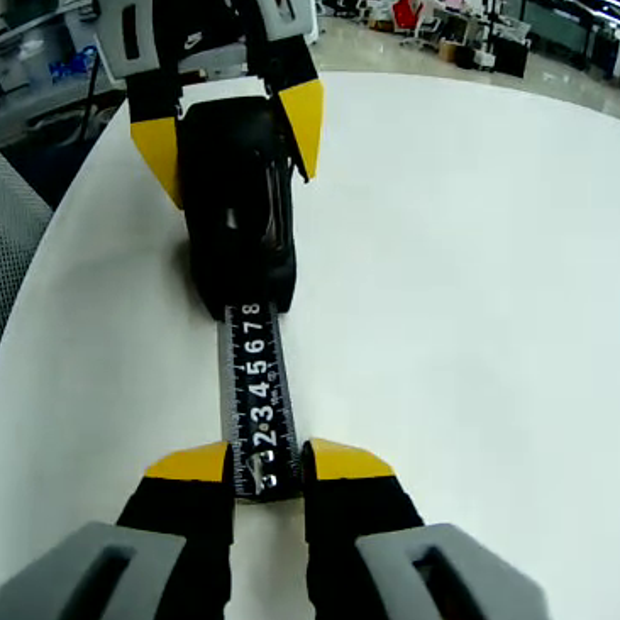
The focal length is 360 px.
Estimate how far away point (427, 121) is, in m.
0.336
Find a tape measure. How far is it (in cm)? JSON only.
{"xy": [260, 424], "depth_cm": 12.4}
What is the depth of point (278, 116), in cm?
15.0
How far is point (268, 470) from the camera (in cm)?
11.0
